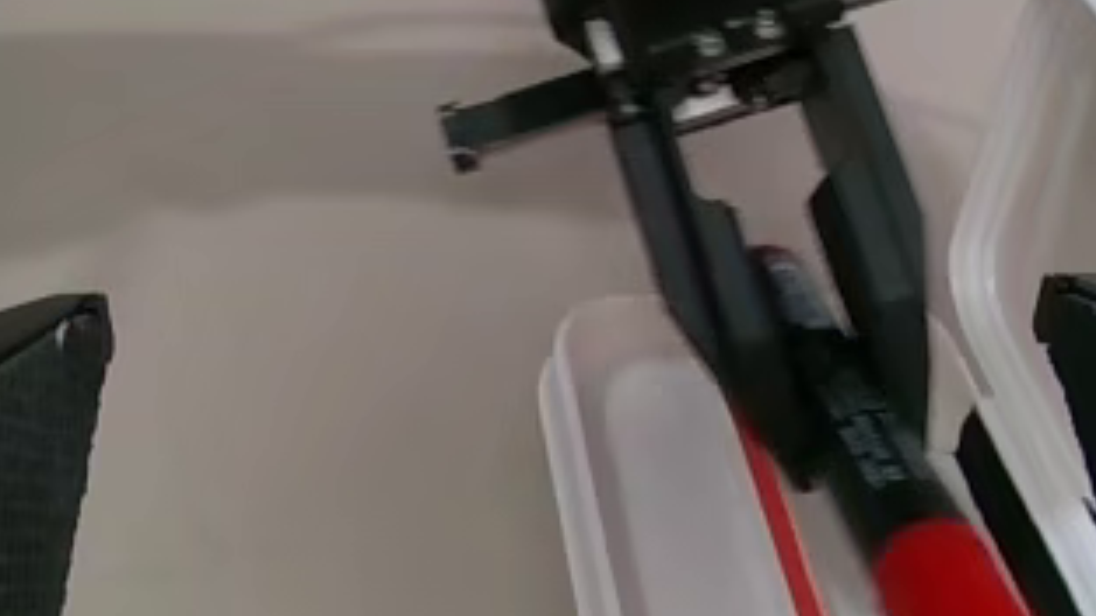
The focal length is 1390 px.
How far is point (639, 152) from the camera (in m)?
0.25
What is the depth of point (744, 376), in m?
0.24
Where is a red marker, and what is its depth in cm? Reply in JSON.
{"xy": [957, 610], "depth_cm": 20.9}
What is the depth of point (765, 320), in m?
0.24
